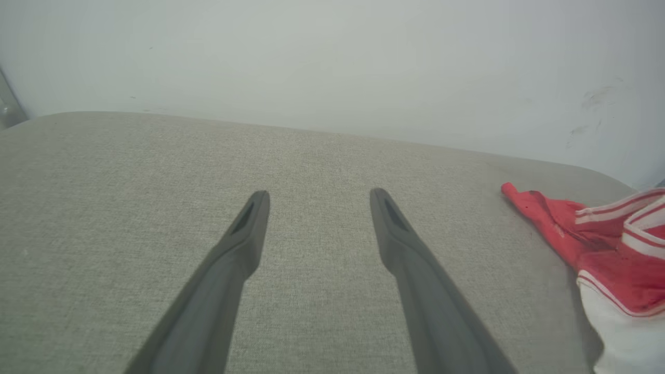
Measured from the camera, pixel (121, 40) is 48 centimetres away.
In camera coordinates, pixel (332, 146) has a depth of 38 centimetres.
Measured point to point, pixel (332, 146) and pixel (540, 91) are 57 centimetres apart.
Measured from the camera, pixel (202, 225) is 22 centimetres away.
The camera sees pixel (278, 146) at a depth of 35 centimetres.
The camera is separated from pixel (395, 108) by 60 centimetres.
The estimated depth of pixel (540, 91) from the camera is 59 centimetres.
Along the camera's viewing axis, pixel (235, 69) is 53 centimetres out.
